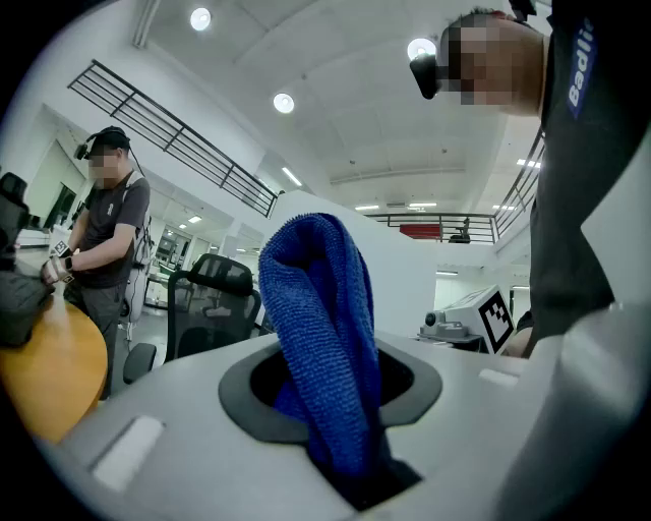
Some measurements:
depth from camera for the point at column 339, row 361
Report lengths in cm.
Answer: Roughly 6.1 centimeters from the viewpoint.
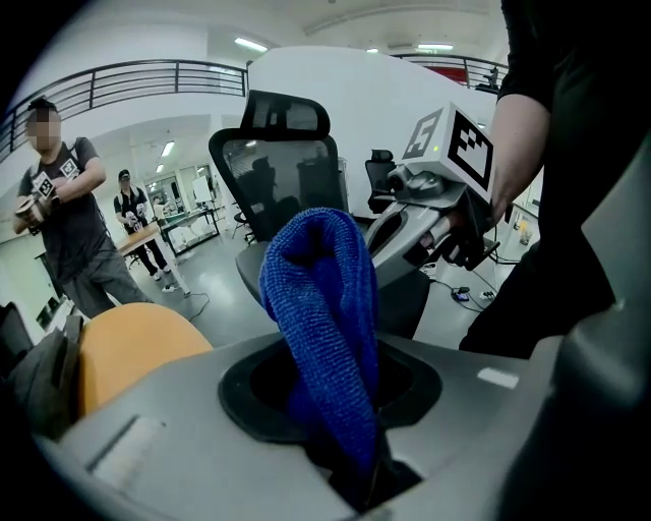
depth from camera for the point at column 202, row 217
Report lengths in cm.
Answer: Roughly 261.9 centimeters from the viewpoint.
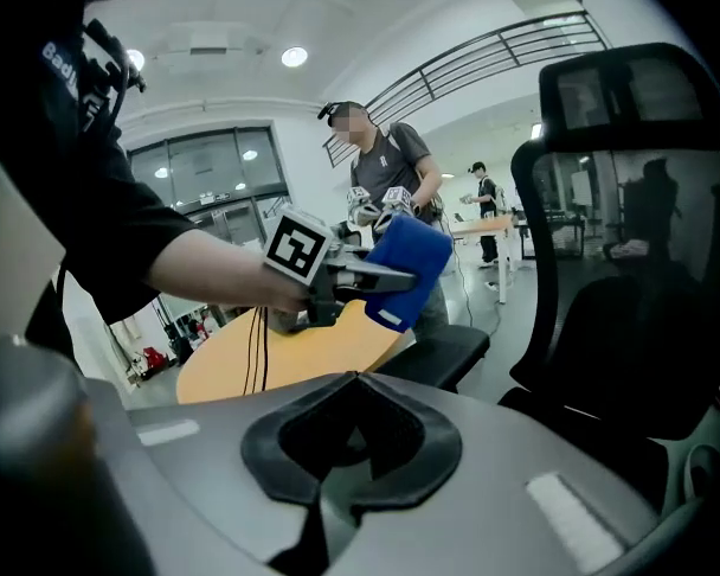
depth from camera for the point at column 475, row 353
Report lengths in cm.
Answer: Roughly 20.9 centimeters from the viewpoint.
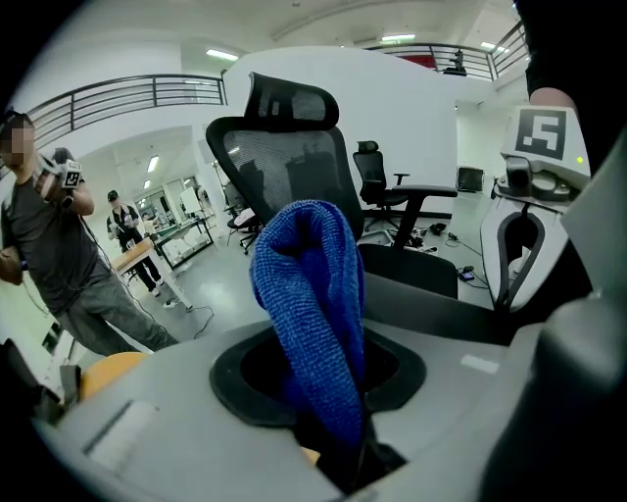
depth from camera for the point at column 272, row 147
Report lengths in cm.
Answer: Roughly 35.1 centimeters from the viewpoint.
